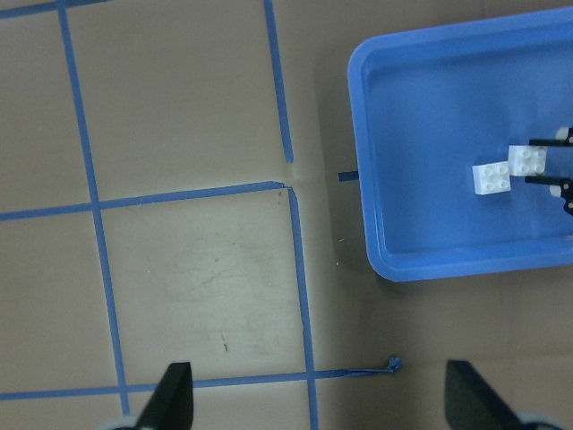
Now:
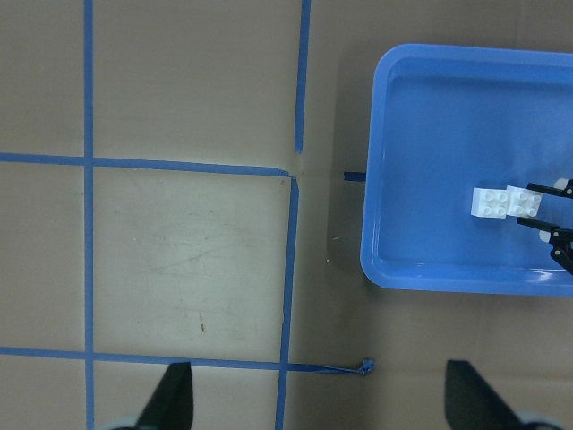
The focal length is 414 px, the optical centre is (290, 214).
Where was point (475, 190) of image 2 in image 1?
[474, 168]
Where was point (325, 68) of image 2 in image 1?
[301, 76]
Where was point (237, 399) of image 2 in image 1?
[272, 415]
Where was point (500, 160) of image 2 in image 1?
[494, 134]
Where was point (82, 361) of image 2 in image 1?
[117, 395]
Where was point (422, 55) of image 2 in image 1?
[391, 45]
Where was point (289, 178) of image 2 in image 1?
[286, 189]
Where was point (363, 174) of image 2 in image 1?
[355, 172]
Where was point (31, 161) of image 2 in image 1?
[45, 214]
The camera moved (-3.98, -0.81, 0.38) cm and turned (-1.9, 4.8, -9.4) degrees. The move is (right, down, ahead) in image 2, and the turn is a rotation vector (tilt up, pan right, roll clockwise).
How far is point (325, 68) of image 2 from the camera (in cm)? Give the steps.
Same point in image 1: (301, 76)
Lens distortion: small
Without the rotation = (301, 76) rotated by (1.9, -4.8, 9.4) degrees = (290, 62)
Parallax in x = 290 - 325 = -35 px
Pixels from centre = 290 - 290 = 0 px
Depth = (focal length * move right - pixels from centre * move ahead) / parallax = (414 * (-3.98) - 0 * 0.38) / (-35) = (-1647.72 - 0) / (-35) = -1647.72 / (-35) = 47.1 cm
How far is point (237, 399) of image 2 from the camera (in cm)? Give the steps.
Same point in image 1: (272, 415)
Lens distortion: small
Without the rotation = (272, 415) rotated by (1.9, -4.8, 9.4) degrees = (206, 392)
Parallax in x = 206 - 237 = -31 px
Pixels from centre = 206 - 290 = -84 px
Depth = (focal length * move right - pixels from centre * move ahead) / parallax = (414 * (-3.98) - (-84) * 0.38) / (-31) = (-1647.72 - (-31.92)) / (-31) = -1615.8 / (-31) = 52.1 cm
